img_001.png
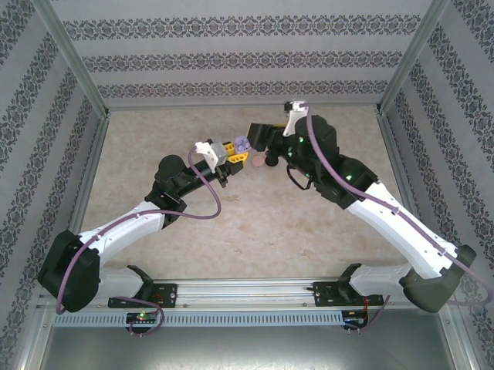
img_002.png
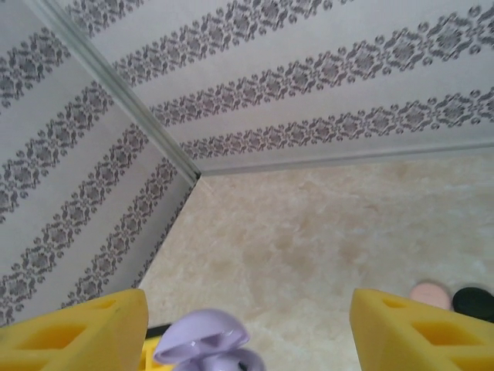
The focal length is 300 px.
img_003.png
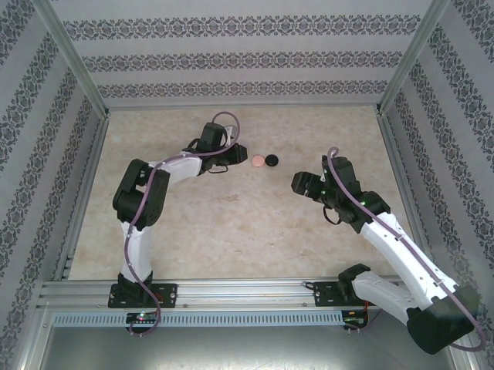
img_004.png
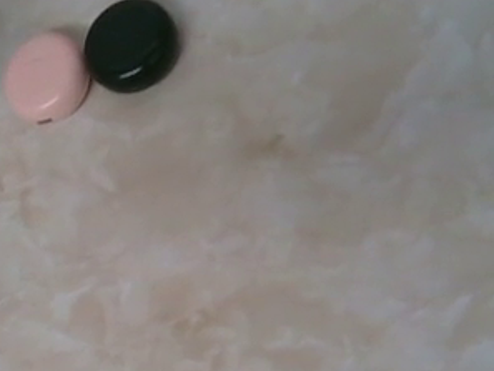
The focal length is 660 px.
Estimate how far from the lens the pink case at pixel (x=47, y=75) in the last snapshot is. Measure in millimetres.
I'd estimate 332 millimeters.
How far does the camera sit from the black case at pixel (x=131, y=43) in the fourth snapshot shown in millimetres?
About 321 millimeters from the camera.
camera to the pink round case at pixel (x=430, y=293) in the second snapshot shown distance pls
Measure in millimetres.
Around 405 millimeters.
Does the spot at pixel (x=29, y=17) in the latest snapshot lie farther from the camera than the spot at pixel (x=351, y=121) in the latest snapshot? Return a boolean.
True
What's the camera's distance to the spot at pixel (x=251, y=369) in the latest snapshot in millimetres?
The depth is 272 millimeters.
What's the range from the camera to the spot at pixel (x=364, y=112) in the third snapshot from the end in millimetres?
I'd say 587 millimeters.
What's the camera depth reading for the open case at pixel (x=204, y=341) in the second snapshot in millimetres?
Roughly 143 millimeters.
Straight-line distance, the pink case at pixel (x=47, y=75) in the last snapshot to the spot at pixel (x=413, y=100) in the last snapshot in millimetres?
Close to 177 millimeters.
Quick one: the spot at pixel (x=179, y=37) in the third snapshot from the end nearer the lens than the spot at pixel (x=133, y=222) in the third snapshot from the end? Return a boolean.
True
